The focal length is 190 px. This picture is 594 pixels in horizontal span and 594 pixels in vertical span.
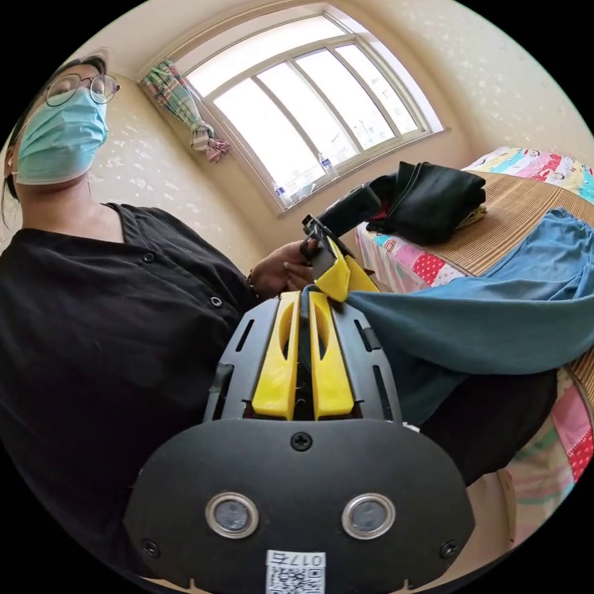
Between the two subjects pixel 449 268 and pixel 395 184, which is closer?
pixel 449 268

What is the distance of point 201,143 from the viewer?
1220 millimetres

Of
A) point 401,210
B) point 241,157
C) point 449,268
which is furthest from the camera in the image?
point 241,157

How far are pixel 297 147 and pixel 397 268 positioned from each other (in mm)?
1683

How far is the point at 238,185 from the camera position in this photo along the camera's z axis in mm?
1592

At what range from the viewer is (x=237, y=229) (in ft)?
5.027

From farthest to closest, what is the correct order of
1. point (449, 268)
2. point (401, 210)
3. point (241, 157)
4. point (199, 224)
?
point (241, 157) → point (199, 224) → point (401, 210) → point (449, 268)

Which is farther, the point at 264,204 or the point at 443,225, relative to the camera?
the point at 264,204

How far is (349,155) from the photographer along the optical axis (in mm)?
1600

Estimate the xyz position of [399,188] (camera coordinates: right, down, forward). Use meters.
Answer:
(0.483, -0.515, 0.721)

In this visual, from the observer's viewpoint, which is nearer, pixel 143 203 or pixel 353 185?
pixel 143 203

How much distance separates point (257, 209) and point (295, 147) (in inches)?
31.02

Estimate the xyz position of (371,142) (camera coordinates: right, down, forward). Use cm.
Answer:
(80.6, -167.8, 151.9)

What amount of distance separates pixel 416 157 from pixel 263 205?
1.688 meters

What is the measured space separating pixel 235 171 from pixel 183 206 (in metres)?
0.856

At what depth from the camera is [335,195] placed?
1.658 metres

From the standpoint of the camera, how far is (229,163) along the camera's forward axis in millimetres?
1461

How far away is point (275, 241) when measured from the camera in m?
1.908

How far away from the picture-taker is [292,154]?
5.297 feet

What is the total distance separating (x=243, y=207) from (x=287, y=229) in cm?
49.8

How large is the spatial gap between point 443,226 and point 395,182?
1.173ft

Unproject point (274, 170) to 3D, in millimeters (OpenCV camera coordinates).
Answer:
(-240, -1324, 1692)

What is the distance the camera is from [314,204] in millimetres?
1709
